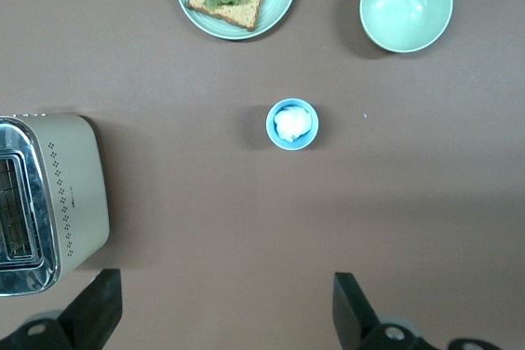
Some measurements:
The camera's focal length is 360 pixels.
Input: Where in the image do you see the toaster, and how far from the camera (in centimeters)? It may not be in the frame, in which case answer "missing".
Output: (33, 202), 48.4 cm
